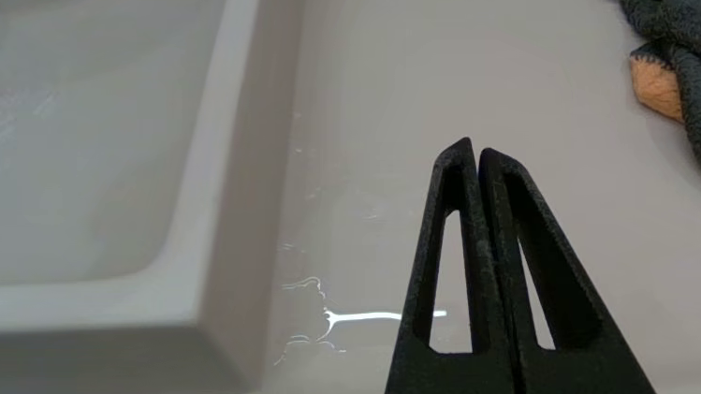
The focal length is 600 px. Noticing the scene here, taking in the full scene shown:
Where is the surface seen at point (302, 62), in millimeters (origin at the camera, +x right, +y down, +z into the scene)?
(-23, -69, 315)

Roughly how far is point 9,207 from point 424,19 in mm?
236

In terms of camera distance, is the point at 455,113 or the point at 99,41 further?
the point at 99,41

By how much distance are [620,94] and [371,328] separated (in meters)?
0.17

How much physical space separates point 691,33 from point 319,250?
0.20 metres

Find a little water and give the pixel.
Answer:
(323,317)

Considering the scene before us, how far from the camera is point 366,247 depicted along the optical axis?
0.25 m

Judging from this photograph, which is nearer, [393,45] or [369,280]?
[369,280]

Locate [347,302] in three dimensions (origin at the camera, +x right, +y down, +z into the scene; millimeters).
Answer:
(0, 42, 243)

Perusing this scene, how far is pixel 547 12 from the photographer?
1.010ft

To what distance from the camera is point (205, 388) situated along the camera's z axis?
22.8cm

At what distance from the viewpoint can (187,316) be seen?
0.631 feet

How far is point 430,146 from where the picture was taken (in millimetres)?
274

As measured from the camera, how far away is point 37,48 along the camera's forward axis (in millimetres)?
424

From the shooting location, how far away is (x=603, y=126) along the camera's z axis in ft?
0.88

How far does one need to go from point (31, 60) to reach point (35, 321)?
0.28m

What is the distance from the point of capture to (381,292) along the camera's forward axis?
0.796 feet

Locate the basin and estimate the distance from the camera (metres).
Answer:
[24,159], 0.357 metres
